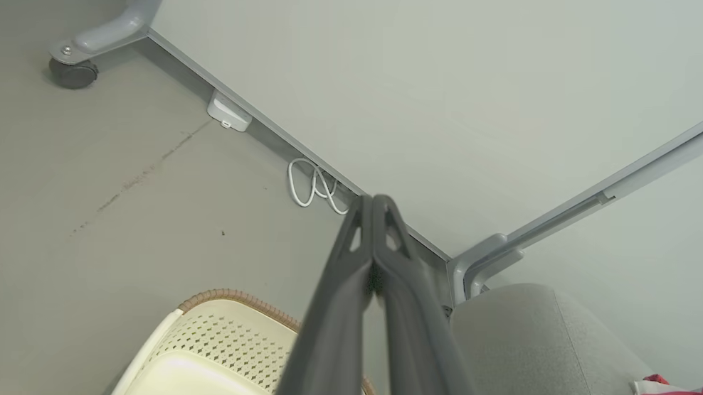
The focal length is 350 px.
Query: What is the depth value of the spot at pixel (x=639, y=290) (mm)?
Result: 927 mm
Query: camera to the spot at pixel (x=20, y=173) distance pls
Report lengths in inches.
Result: 19.4 in
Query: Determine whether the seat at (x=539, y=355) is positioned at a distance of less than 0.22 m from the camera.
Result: no
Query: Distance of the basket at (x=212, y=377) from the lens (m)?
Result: 0.493 m
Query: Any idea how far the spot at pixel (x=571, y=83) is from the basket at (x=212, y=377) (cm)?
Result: 78.9 cm
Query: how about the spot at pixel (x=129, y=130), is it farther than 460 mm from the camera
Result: yes
